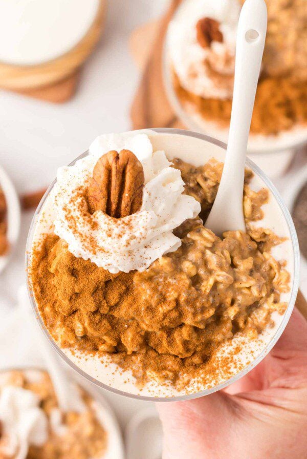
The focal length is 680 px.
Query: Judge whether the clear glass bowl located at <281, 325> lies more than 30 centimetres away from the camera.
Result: no
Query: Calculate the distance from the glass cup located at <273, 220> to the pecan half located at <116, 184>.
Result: 6.0 centimetres
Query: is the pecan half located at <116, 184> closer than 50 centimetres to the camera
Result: yes
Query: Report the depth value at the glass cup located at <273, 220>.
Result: 24.3 centimetres
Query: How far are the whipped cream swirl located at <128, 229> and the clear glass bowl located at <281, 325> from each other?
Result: 6.4 centimetres
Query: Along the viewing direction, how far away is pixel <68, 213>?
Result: 22.7 centimetres
